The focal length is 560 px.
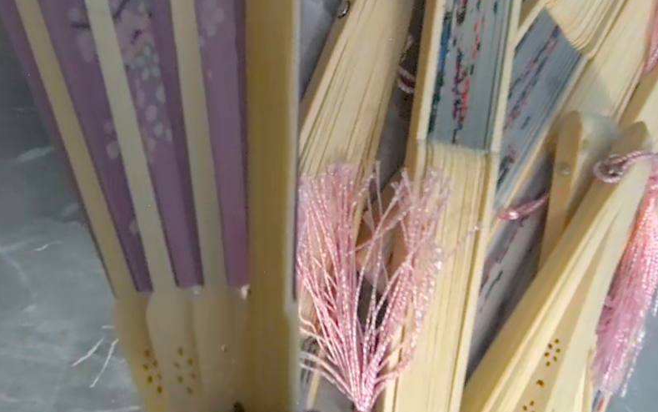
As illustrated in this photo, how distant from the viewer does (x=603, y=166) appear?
0.605 feet

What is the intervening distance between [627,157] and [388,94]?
77 mm

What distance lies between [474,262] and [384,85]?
0.056 meters

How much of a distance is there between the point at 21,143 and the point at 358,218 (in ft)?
0.307

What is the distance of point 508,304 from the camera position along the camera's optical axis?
0.200m

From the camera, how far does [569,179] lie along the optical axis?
190mm

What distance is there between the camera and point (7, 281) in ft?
0.435

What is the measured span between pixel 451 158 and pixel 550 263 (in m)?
0.049

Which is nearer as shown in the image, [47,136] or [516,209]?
[47,136]

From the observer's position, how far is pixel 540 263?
0.647 feet

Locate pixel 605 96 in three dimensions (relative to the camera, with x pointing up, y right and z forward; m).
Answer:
(0.038, 0.099, 0.210)

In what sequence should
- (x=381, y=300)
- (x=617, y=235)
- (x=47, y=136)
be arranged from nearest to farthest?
(x=47, y=136) → (x=381, y=300) → (x=617, y=235)

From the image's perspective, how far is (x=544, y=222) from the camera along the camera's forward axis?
0.205 m

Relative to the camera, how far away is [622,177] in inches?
7.23

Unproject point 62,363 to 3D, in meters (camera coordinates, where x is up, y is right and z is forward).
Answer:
(-0.037, -0.068, 0.142)

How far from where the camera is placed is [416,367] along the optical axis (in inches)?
6.69

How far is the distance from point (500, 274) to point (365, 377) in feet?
0.204

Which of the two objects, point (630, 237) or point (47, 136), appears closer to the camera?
point (47, 136)

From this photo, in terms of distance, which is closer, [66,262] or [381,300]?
[66,262]

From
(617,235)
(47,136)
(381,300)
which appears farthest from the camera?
(617,235)

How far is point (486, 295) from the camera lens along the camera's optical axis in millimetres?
196

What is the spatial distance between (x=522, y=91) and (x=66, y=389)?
6.35 inches

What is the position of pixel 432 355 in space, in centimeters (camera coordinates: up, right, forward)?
(-3.9, 2.9, 17.2)
